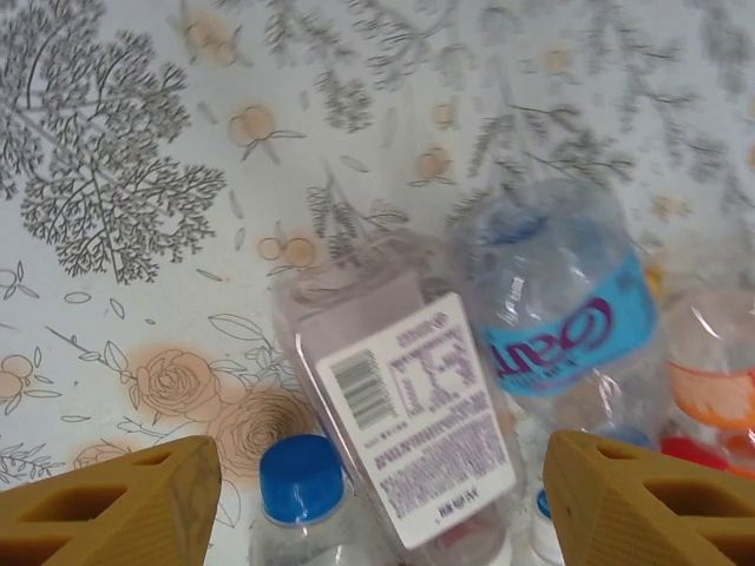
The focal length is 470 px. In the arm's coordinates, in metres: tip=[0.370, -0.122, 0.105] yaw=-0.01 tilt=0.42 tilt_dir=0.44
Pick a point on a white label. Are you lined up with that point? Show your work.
White label: at (407, 413)
Where the gripper would land: (314, 354)
Offset right in the image ≈ 0.031 m
Offset up in the image ≈ -0.028 m
Image right, in the arm's axes = (cos(yaw), sin(yaw)) = (cos(-0.01), sin(-0.01)) = (1.000, -0.010)
Image up, in the arm's axes = (-sin(yaw), cos(yaw)) = (0.010, 1.000)
Move = offset right × image right + offset up × image up = 0.031 × (1.000, -0.010) + (-0.028) × (0.010, 1.000) = (0.031, -0.028) m
Goal = tip + move = (0.370, -0.122) + (0.031, -0.028) = (0.401, -0.150) m
Distance to move = √(0.031² + (-0.028)²) = 0.042 m
Lined up (within 0.02 m)? 0.042 ≥ 0.02, so no
